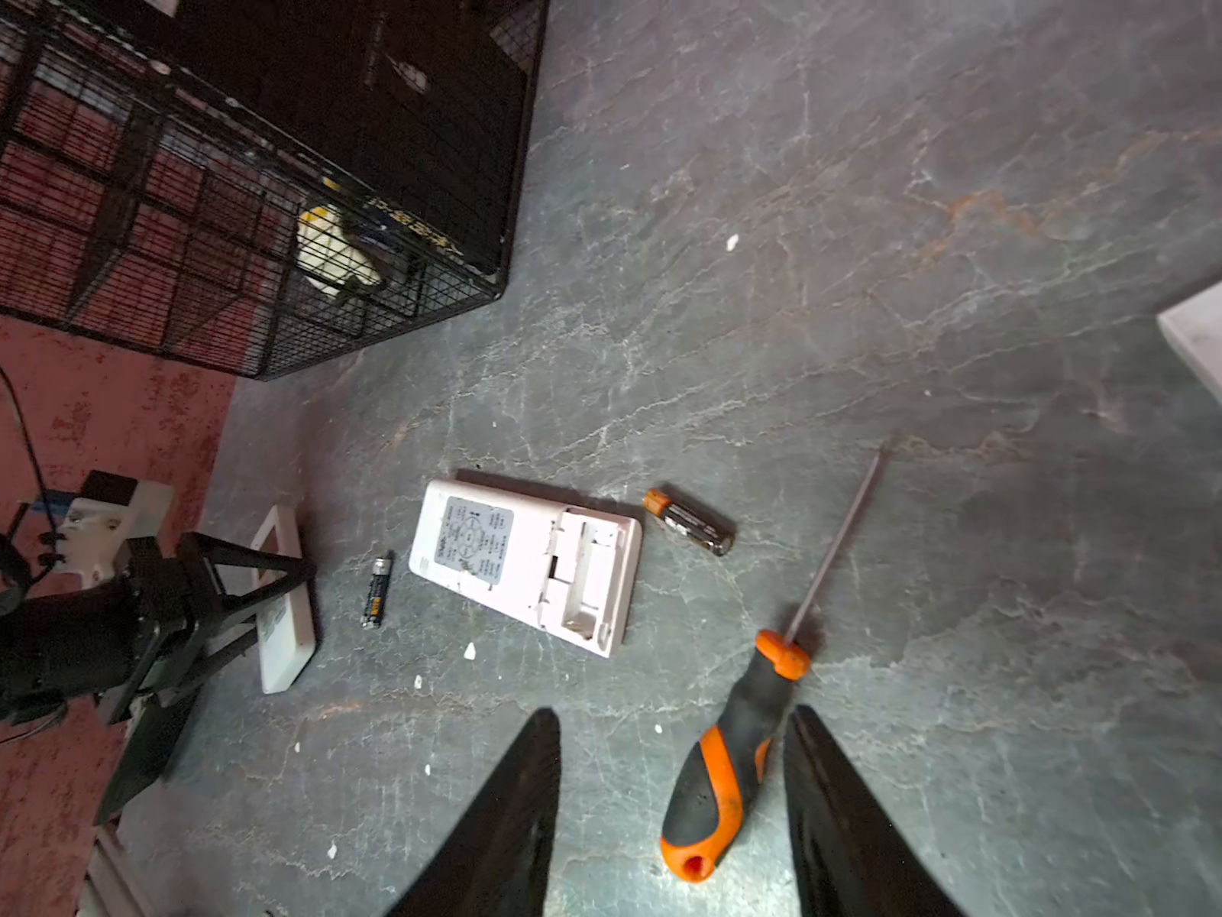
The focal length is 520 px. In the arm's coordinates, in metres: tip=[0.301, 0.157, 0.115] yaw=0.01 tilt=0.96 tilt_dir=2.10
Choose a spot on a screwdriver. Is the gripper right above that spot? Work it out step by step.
Screwdriver: pixel (732, 763)
Where the gripper would land: (836, 688)
Offset right in the picture: about -0.029 m
Offset up in the picture: about -0.021 m
Picture right, in the arm's axes = (cos(yaw), sin(yaw)) = (cos(0.01), sin(0.01)) = (1.000, 0.010)
Picture up, in the arm's axes = (-sin(yaw), cos(yaw)) = (-0.010, 1.000)
Move = offset right * picture right + offset up * picture up = -0.029 * (1.000, 0.010) + (-0.021) * (-0.010, 1.000) = (-0.029, -0.021) m
Goal = tip + move = (0.301, 0.157) + (-0.029, -0.021) = (0.272, 0.136) m
Length of the move = sqrt((-0.029)^2 + (-0.021)^2) = 0.036 m
Lined up (within 0.02 m)? 0.036 >= 0.02, so no
